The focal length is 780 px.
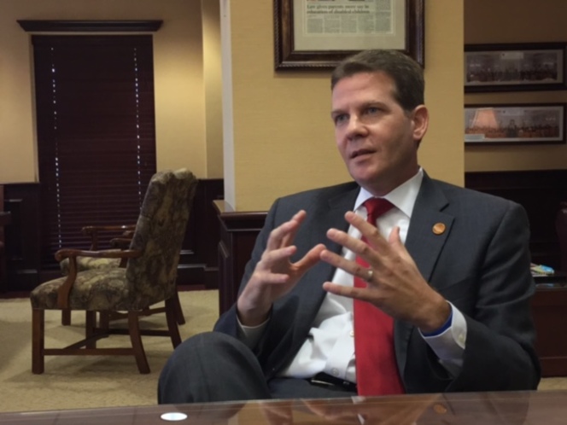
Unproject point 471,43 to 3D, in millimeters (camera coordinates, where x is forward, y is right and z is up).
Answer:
(6840, 1654, 1489)

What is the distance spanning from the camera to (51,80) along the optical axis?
279 inches

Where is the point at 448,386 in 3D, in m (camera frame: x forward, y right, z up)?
(1.54, 0.33, -0.34)

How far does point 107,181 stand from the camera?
7.20m

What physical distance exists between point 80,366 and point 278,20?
2.59 m

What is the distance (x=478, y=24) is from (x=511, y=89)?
0.64 meters

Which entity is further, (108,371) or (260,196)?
(108,371)

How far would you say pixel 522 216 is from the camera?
174cm

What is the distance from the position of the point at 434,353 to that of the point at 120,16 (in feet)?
20.1

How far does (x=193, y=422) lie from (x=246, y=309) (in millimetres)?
572

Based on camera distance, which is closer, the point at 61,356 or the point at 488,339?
the point at 488,339

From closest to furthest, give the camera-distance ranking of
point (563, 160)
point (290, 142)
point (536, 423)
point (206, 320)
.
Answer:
point (536, 423)
point (290, 142)
point (206, 320)
point (563, 160)

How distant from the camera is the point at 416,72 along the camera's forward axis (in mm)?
1808

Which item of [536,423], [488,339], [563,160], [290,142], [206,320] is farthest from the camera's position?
[563,160]

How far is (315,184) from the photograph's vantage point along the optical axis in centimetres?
299

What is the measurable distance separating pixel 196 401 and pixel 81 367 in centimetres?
340

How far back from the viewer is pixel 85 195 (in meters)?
7.18

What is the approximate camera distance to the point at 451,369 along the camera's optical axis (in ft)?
5.09

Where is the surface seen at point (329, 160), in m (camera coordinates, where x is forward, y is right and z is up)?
(2.98, 0.17, 0.20)

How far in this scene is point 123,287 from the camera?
4.32m

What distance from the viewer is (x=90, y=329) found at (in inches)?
196

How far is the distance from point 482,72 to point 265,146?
4.41 metres

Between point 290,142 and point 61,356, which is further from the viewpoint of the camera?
point 61,356
